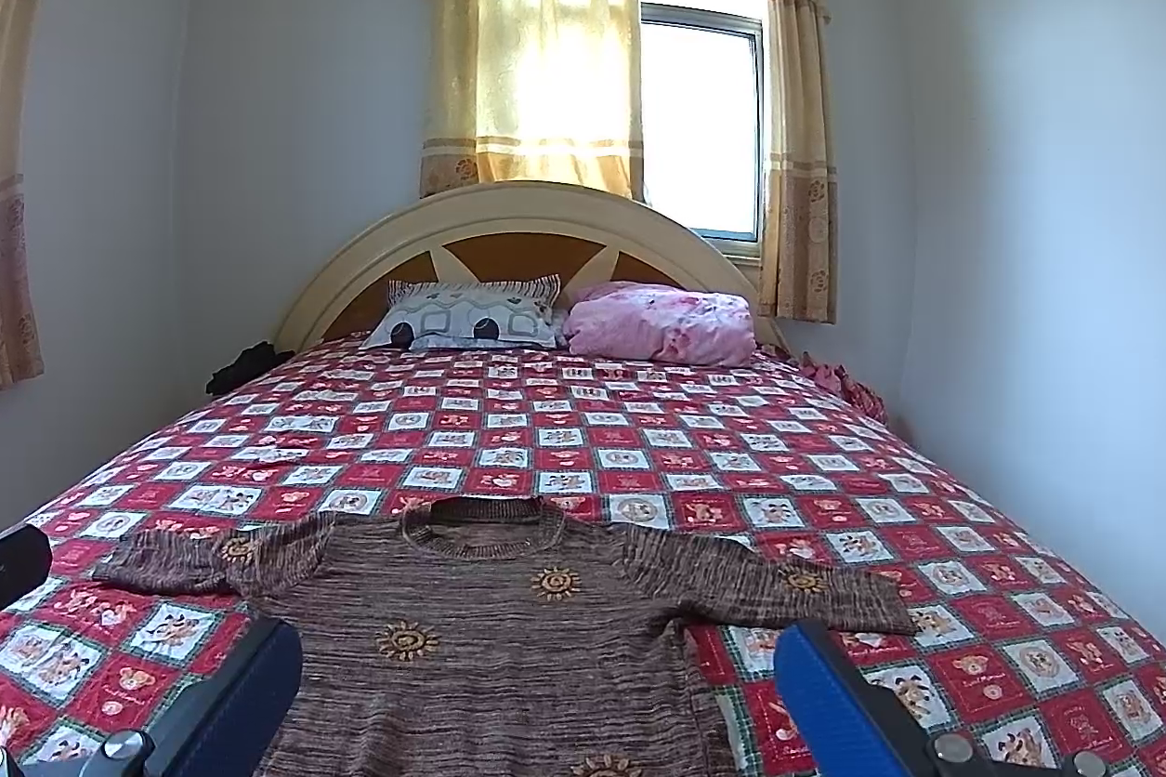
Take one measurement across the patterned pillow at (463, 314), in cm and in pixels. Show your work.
Real span ≈ 53.9 cm
Edge pixels: (383, 316), (553, 313)
Span in the image = √((553 − 383)² + (316 − 313)²) = 170 px
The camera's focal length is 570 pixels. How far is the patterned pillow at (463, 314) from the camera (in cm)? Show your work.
Distance from the camera = focal length × real span ÷ span in the image = 570 × 53.9 ÷ 170 = 180.7 cm
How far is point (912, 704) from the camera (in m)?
0.348
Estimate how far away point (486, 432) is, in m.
1.003
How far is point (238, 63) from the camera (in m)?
1.653
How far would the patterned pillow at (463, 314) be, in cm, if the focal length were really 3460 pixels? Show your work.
Distance from the camera = focal length × real span ÷ span in the image = 3460 × 53.9 ÷ 170 = 1097.0 cm
